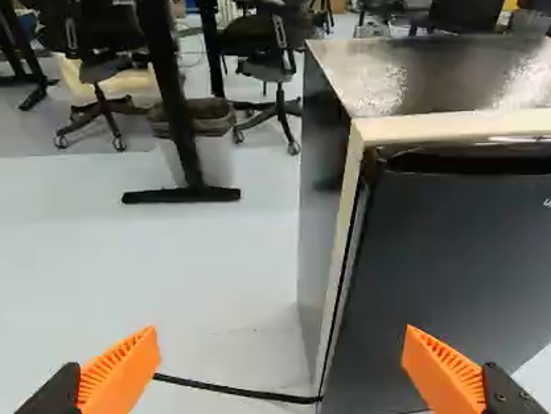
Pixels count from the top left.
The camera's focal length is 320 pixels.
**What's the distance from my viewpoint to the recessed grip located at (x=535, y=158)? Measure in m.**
Maybe 0.327 m.

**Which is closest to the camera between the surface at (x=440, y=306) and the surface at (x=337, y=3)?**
It's the surface at (x=440, y=306).

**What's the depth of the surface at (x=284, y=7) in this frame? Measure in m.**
Roughly 1.475 m.

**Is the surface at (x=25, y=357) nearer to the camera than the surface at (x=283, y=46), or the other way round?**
The surface at (x=25, y=357) is closer.

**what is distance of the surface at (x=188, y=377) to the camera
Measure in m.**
The camera is 0.885 m from the surface at (x=188, y=377).

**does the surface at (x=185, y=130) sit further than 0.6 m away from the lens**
Yes.

